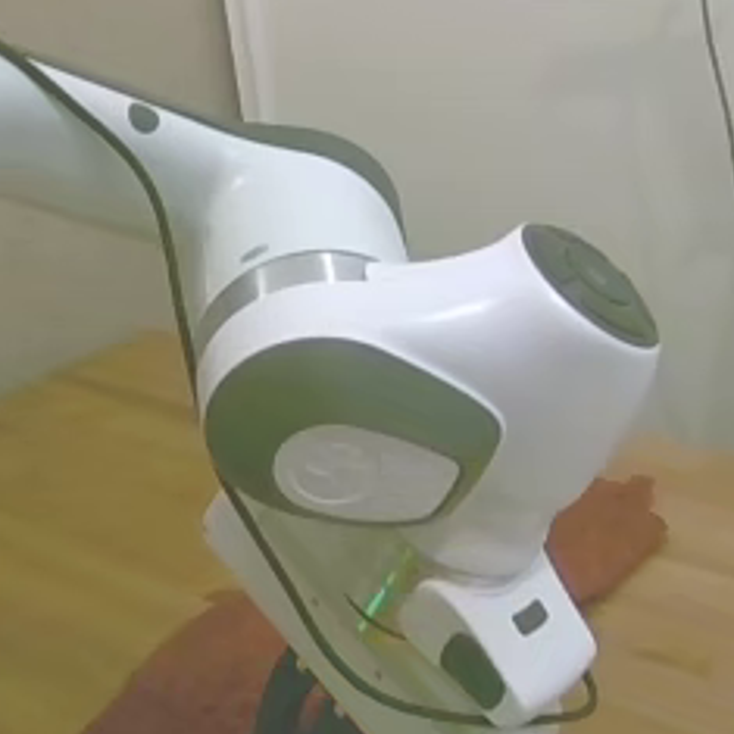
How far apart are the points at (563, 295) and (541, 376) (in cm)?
3.1
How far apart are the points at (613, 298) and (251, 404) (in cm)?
14.3
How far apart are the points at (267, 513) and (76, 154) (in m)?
0.213
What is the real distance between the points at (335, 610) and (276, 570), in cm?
3.8
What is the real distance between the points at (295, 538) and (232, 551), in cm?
4.3
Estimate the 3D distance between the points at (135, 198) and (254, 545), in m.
0.196
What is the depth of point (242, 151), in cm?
52.5
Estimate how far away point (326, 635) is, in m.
0.578
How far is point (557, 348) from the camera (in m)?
0.452
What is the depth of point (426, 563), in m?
0.504
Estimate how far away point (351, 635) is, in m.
0.567
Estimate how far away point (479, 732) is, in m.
0.524
